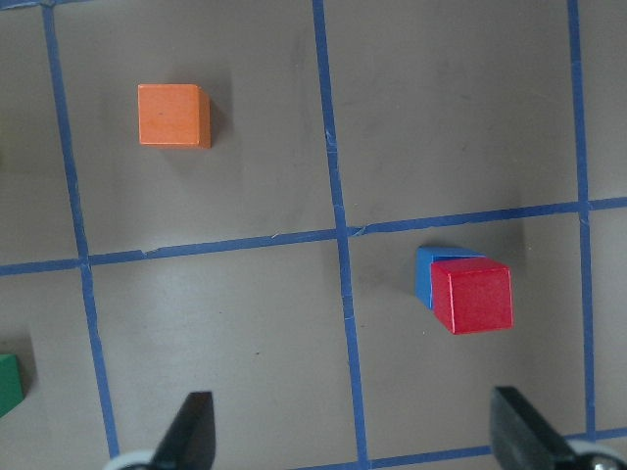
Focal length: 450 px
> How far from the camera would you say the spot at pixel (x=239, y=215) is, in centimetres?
42.8 centimetres
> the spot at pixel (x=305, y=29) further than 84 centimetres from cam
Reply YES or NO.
NO
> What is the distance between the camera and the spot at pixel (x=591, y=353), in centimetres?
45.6 centimetres
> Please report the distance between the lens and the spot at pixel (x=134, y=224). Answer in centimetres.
42.6 centimetres
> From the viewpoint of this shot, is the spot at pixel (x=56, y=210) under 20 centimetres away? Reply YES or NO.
NO
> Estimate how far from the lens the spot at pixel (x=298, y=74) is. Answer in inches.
16.4 inches
